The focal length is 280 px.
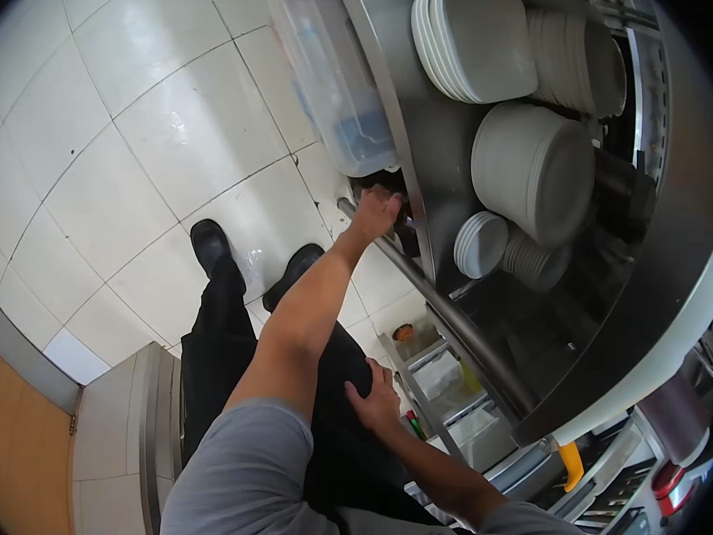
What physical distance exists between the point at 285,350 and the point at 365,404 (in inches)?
10.81

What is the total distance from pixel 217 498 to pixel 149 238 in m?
0.790

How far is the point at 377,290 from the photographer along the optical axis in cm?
120.6

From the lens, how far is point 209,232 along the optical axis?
740 mm

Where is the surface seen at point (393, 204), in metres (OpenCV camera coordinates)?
(0.069, -0.117, 0.498)

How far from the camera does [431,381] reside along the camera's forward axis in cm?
125.7

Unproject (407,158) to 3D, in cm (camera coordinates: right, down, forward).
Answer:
(7.0, -14.6, 34.6)

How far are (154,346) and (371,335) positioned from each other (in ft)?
3.385

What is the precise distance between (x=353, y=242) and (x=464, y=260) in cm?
19.2

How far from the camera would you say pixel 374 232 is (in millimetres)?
508

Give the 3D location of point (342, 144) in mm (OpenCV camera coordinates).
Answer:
(-19, -187, 385)

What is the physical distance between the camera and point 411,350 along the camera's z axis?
1506 millimetres

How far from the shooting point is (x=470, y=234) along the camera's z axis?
1.307ft

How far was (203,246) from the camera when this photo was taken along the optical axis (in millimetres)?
748

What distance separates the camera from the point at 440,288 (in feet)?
1.588

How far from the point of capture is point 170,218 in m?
0.679

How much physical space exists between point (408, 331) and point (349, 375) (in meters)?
0.825
